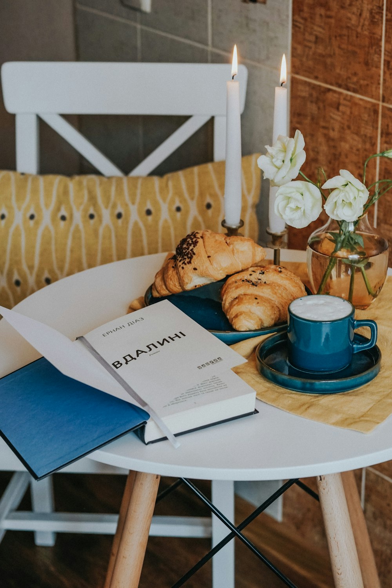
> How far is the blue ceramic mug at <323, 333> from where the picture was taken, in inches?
44.2
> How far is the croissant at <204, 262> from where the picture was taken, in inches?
51.4
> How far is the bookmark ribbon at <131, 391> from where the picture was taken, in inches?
43.4
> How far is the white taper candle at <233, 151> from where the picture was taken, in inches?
52.1
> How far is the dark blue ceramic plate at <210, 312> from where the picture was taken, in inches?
51.2
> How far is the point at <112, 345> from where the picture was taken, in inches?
46.7
